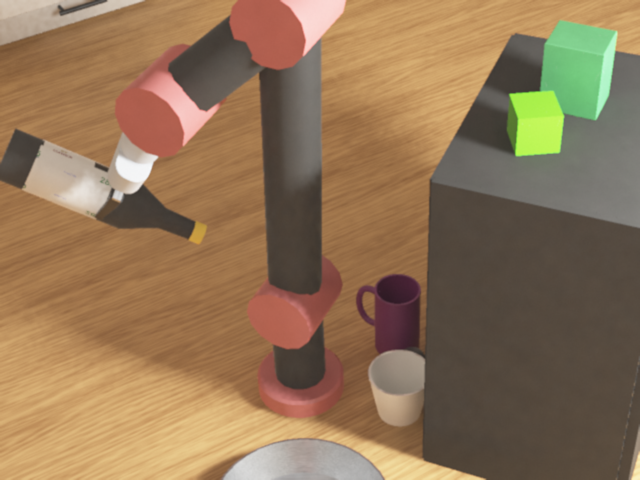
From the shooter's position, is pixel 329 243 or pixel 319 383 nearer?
pixel 319 383

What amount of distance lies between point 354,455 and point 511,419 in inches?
8.83

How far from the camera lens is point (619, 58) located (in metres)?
1.56

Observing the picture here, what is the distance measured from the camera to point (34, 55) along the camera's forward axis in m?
2.55

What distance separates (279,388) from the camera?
1.76m

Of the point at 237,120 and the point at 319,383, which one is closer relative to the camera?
the point at 319,383

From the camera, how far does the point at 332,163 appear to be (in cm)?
222.7

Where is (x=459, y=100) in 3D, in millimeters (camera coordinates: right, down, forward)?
(269, -269, 2366)

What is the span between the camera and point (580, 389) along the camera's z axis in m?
1.49

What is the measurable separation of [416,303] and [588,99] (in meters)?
0.46

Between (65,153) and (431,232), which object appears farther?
(65,153)

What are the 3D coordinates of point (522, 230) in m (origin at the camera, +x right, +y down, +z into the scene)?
(0.227, -0.011, 1.372)

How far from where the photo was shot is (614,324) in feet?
4.61

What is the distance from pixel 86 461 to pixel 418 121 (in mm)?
954

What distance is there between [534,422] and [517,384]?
0.217ft

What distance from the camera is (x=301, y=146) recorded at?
4.851 feet

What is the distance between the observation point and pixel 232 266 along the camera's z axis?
2.02 meters
